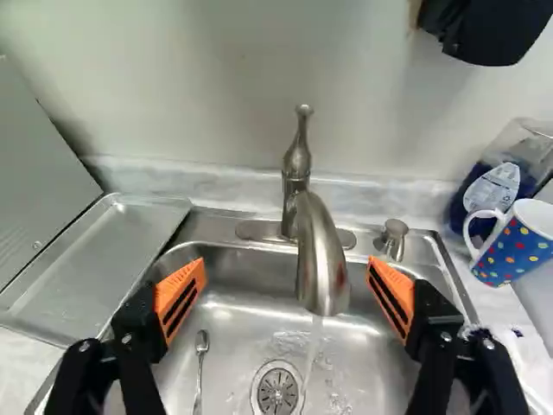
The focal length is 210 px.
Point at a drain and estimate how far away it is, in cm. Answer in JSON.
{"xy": [278, 391], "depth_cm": 43.6}
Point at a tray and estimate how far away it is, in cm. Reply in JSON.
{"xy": [85, 268], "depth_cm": 39.4}
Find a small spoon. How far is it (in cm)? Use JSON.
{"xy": [201, 346], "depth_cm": 47.4}
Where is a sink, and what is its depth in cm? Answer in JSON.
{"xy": [246, 277], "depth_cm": 48.4}
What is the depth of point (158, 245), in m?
0.429
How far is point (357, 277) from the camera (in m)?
0.419
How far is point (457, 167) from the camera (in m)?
0.393
